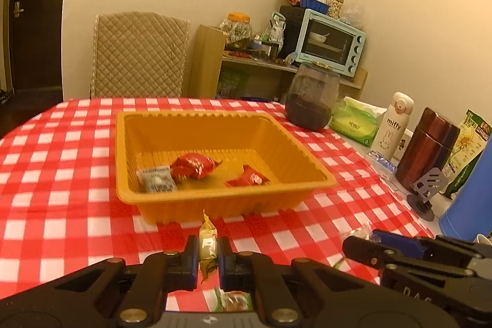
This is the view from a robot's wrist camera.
If the arm carries something sideways from the green-wrapped candy at [234, 300] to the small white packet at [157, 179], which direction does it move across the picture, right or left?
left
If I put my fingers on the left side of the green-wrapped candy at [234, 300], from the camera's view, are they between the green-wrapped candy at [234, 300] and the small white packet at [157, 179]?
yes
If both were equally far from the lens, would the orange tray at [316, 181] block more of the view behind it than the red wrapped snack?
yes
With only a small cloth at hand, which would be easier to cover completely, the red wrapped snack or the orange tray at [316, 181]?
the red wrapped snack
